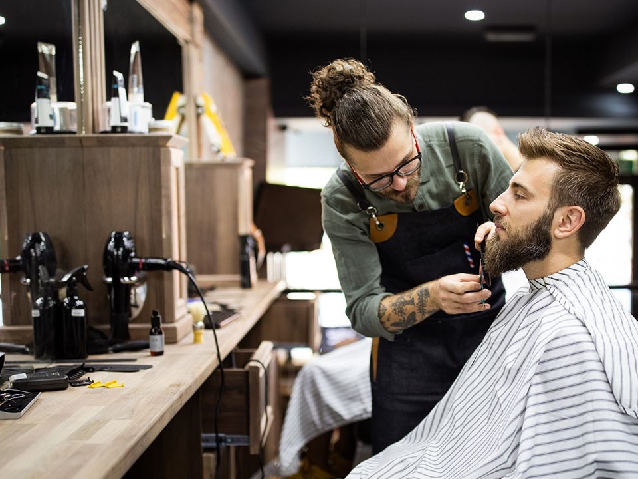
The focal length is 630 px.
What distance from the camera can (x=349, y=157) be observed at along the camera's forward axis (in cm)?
158

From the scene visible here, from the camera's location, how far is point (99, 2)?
2.10m

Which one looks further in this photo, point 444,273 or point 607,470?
point 444,273

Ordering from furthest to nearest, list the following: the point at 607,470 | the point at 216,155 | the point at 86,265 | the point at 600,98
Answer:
1. the point at 600,98
2. the point at 216,155
3. the point at 86,265
4. the point at 607,470

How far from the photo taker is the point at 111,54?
221 cm

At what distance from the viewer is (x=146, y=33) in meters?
2.65

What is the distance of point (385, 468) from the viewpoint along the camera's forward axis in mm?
1500

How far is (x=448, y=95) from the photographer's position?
16.2 ft

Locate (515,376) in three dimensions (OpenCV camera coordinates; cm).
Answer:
(45, 32, 143)

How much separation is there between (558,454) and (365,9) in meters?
3.69

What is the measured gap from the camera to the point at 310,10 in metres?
4.34

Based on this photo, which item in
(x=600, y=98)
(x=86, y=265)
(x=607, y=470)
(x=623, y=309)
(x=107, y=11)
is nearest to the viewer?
(x=607, y=470)

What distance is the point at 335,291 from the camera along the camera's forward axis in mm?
3698

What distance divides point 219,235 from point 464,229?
5.66ft

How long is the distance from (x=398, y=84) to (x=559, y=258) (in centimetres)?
368

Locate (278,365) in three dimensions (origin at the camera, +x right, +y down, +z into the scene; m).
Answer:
(-0.19, 0.60, 3.01)

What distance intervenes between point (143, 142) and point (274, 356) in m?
1.09

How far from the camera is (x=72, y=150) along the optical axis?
187 cm

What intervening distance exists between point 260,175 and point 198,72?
1.55 metres

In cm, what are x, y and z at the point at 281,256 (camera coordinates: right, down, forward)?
(-26, 12, 441)

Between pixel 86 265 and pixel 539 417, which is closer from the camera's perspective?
pixel 539 417

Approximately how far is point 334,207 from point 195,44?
78.4 inches

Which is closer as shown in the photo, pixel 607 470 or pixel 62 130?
pixel 607 470
